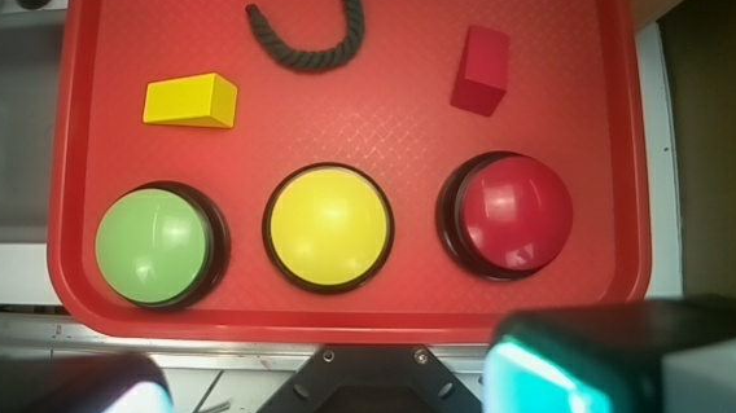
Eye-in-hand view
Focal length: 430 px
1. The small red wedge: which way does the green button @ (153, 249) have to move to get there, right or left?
right
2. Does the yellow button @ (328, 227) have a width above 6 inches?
no
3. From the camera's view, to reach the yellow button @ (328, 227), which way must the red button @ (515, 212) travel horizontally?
left
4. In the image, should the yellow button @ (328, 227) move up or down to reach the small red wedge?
up
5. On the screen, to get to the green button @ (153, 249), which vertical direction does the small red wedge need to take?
down
